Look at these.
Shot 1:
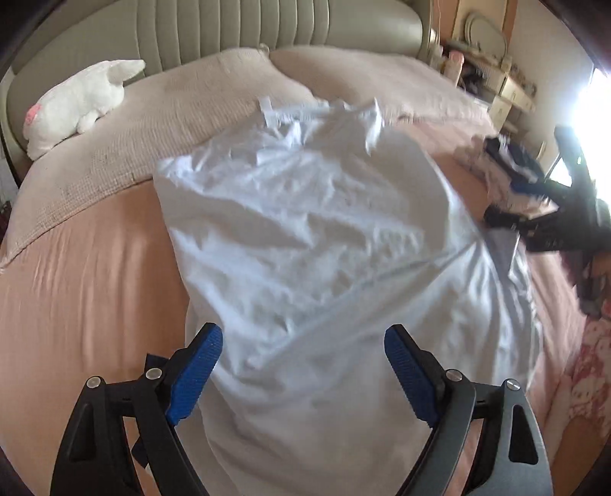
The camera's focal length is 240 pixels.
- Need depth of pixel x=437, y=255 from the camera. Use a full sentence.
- Along the camera's viewing axis, pixel x=437, y=255 is 212 mm out.
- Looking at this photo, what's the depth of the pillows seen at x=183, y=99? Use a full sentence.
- In this image, the depth of the pillows seen at x=183, y=99 is roughly 275 mm.
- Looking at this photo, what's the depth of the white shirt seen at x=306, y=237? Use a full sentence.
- Seen from the camera, the white shirt seen at x=306, y=237 lies at a depth of 212 mm.
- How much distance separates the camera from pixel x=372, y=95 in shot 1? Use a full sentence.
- Pixel x=372, y=95 in shot 1 lies at roughly 376 mm from the camera.
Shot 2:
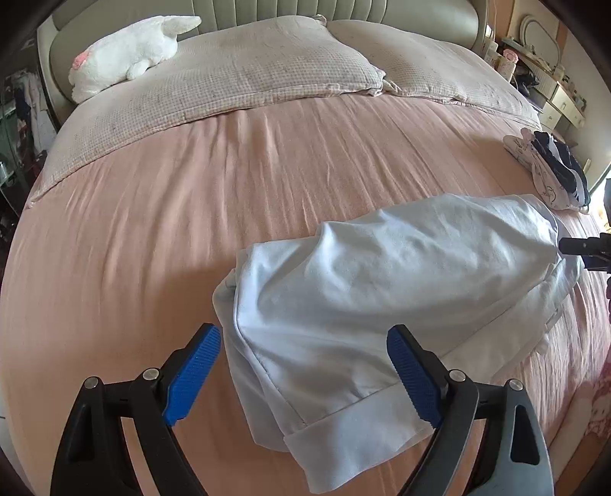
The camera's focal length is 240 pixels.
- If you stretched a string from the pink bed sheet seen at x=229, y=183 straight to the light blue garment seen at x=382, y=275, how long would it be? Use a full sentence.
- The 3D distance between the pink bed sheet seen at x=229, y=183 and the light blue garment seen at x=382, y=275 comes to 157 mm.
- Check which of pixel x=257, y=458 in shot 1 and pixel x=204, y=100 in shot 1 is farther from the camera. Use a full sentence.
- For pixel x=257, y=458 in shot 1 versus pixel x=204, y=100 in shot 1, the deeper object is pixel x=204, y=100 in shot 1.
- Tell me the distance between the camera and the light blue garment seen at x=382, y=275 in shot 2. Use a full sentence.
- The image puts the light blue garment seen at x=382, y=275 in shot 2 at a depth of 136 mm.
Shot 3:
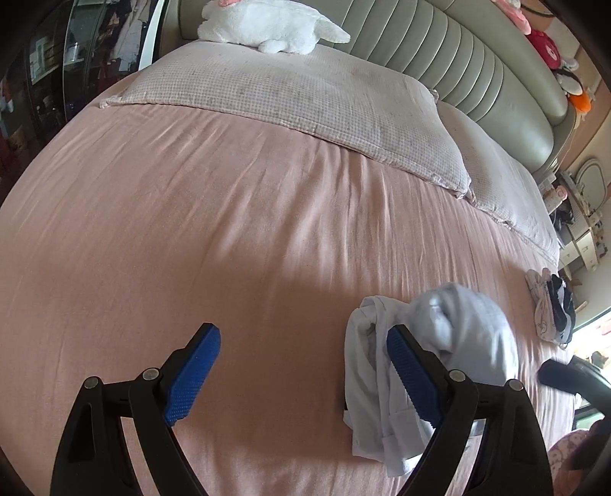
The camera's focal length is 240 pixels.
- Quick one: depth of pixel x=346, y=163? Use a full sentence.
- From where the picture was taken, pixel x=346, y=163 is about 298 mm away.
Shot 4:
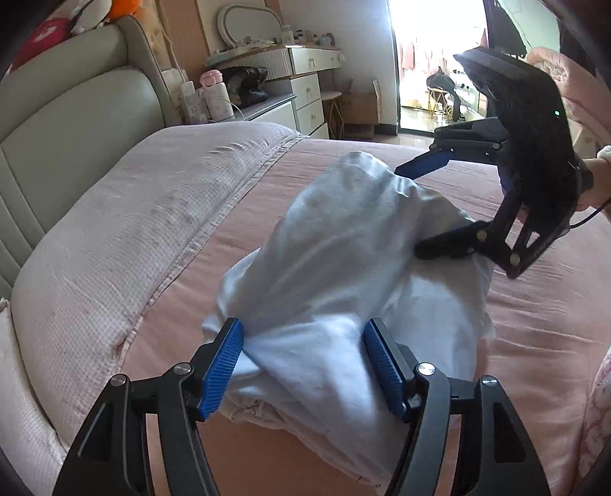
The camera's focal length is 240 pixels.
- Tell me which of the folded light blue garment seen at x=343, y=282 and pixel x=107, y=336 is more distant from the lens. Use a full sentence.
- Of the two, the folded light blue garment seen at x=343, y=282 and pixel x=107, y=336, the farther is pixel x=107, y=336.
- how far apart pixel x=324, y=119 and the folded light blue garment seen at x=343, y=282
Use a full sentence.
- A string stretched from pixel x=324, y=119 to the folded light blue garment seen at x=343, y=282 would measure 1319 mm.
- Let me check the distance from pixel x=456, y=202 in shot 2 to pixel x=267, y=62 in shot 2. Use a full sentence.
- The 3D distance between pixel x=456, y=202 in shot 2 and pixel x=267, y=62 in shot 2 comes to 312 mm.
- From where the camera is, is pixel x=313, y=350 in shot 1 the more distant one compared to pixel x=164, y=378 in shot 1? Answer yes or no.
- Yes
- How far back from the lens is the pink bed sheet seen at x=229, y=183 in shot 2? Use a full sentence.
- By my estimate, the pink bed sheet seen at x=229, y=183 in shot 2 is 204 mm from the camera.
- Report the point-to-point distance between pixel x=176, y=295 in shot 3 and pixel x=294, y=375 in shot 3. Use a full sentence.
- As the crow flies, pixel x=176, y=295 in shot 3 to pixel x=294, y=375 in shot 3 is 104 mm.
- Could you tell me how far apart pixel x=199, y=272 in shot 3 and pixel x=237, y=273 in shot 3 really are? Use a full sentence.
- The Euclidean distance from pixel x=199, y=272 in shot 3 to pixel x=237, y=273 in shot 3 measures 31 mm.
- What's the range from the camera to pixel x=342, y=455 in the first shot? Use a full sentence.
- From where the picture was taken, pixel x=342, y=455 in the first shot is about 127 mm away.
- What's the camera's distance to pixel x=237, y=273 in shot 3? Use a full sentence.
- The estimated depth of pixel x=237, y=273 in shot 3 from the camera is 179 mm.
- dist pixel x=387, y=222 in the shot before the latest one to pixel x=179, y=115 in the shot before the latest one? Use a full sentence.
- The 3D distance between pixel x=387, y=222 in the shot before the latest one and pixel x=179, y=115 in the shot before the latest one comes to 316 mm.
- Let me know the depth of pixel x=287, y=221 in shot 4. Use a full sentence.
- Pixel x=287, y=221 in shot 4 is at a depth of 136 mm.
